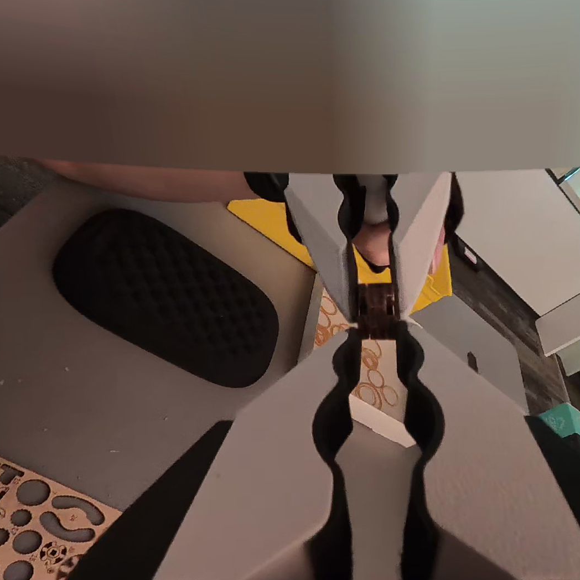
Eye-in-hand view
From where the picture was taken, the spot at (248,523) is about 2.8 in away.
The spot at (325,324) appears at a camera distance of 21.2 in.
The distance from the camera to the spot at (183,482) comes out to 3.2 in.
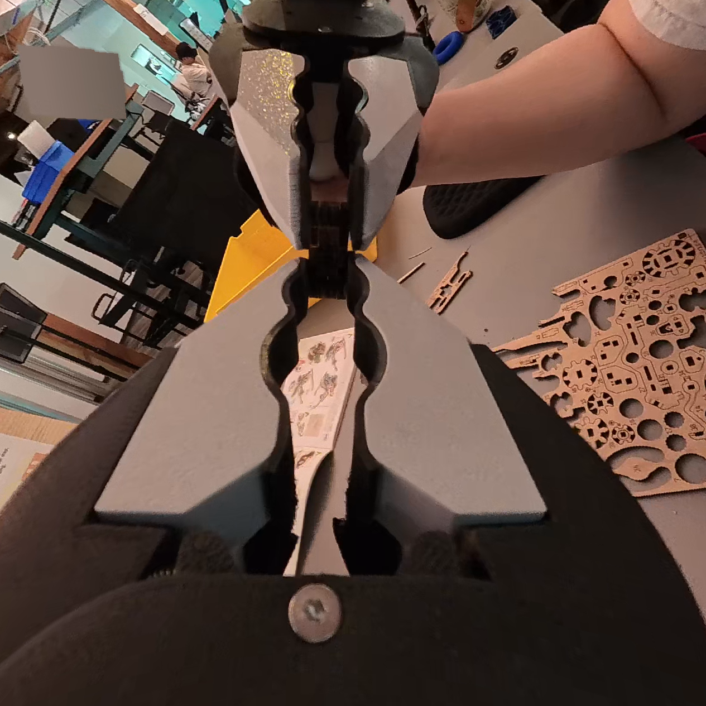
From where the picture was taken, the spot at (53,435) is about 19.9 in away.
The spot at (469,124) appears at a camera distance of 11.9 in.
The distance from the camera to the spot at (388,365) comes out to 3.6 in.
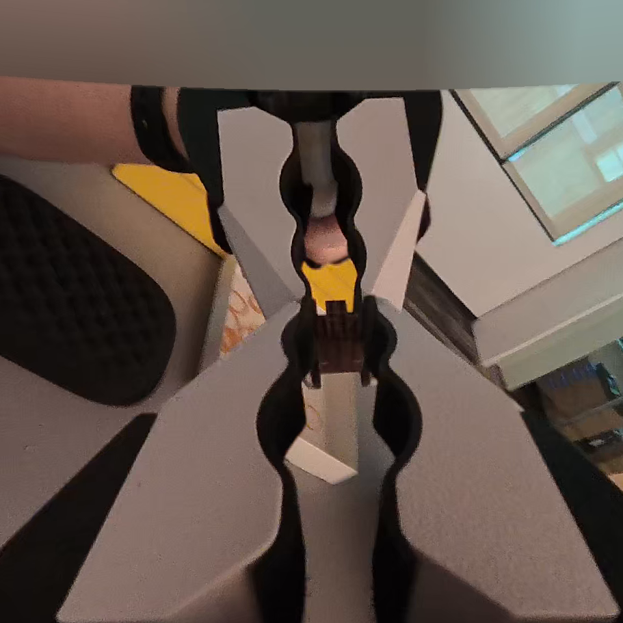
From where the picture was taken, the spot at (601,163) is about 125.7 in away.
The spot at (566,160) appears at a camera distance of 125.6 in.
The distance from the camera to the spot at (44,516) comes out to 3.0 in.
